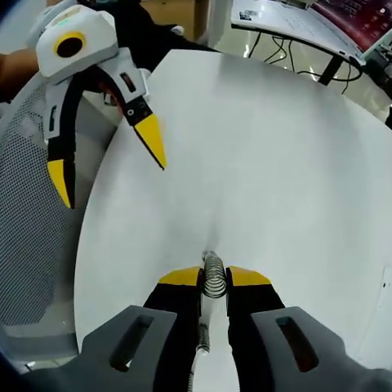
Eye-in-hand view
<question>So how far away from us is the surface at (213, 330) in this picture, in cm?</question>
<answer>16.8 centimetres</answer>
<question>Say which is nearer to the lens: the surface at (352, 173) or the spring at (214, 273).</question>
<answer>the spring at (214, 273)</answer>
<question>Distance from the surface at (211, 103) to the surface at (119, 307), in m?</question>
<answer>0.338 metres</answer>
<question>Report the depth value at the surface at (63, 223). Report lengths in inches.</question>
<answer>8.3 inches</answer>
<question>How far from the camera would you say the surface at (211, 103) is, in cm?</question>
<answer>26.1 centimetres</answer>
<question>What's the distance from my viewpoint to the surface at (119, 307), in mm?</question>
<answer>179 millimetres</answer>
